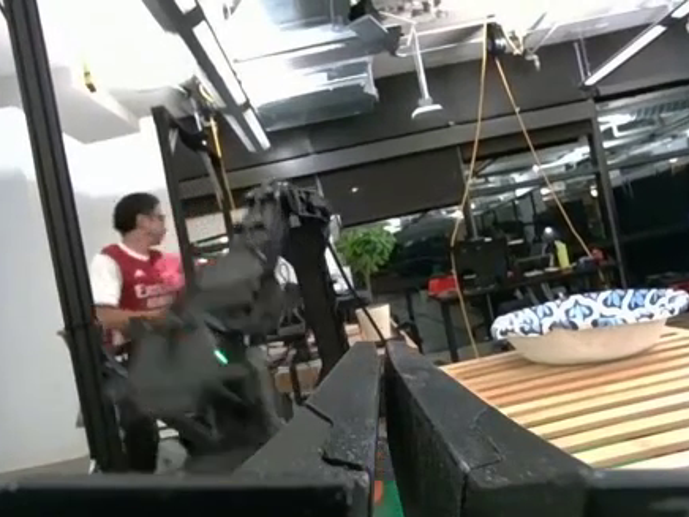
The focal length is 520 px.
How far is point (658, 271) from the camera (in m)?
4.844
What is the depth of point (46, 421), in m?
3.748
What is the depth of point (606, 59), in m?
4.798
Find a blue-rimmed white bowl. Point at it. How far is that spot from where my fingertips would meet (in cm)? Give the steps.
Where the fingertips would meet: at (393, 374), depth ≈ 10.9 cm
Blue-rimmed white bowl: at (593, 326), depth ≈ 42.9 cm
Ahead = object depth − fingertip depth = 42.9 − 10.9 = 32.0 cm
Right of the fingertips ≈ 19.8 cm
Down from the fingertips ≈ 1.5 cm
Straight-line distance = √(ahead² + right² + down²) = √(32.0² + 19.8² + 1.5²) = 37.7 cm
